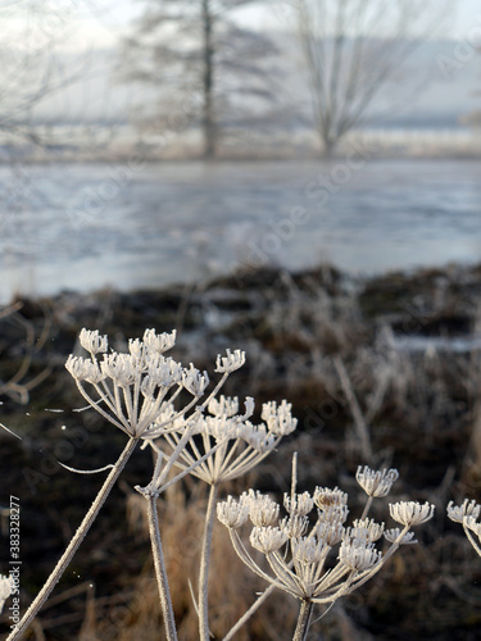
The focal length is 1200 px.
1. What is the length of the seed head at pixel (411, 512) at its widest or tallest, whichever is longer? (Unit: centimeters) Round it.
2 cm
